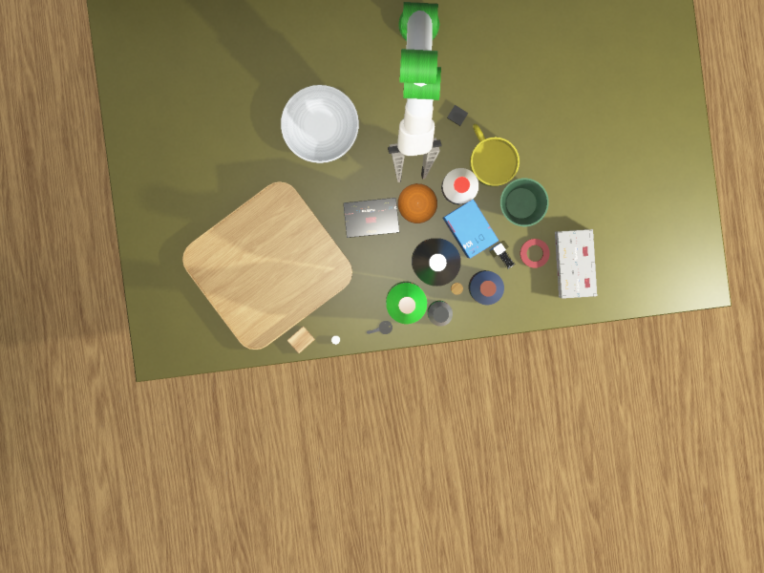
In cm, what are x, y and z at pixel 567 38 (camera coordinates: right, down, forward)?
(35.7, -47.6, 451.0)

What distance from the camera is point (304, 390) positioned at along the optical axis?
5.34 meters

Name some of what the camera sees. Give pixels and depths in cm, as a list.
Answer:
- bolt (502, 253): 449.7 cm

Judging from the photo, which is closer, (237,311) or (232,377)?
(237,311)

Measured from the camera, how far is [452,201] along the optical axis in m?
4.41

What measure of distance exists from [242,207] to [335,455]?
1.00m

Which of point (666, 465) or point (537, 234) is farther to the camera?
point (666, 465)

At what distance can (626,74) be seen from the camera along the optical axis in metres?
4.51

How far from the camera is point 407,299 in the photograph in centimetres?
421.9

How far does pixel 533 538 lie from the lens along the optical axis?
5345mm

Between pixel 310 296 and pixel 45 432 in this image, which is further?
pixel 45 432

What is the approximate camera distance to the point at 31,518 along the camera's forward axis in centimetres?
534.6

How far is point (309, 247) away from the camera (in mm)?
4515

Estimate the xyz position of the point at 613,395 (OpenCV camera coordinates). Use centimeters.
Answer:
(52.7, 24.9, 533.8)

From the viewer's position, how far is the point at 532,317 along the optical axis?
4521mm

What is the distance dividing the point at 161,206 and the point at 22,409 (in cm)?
101.1

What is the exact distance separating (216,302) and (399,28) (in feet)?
2.08

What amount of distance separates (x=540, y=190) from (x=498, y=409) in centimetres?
101.2
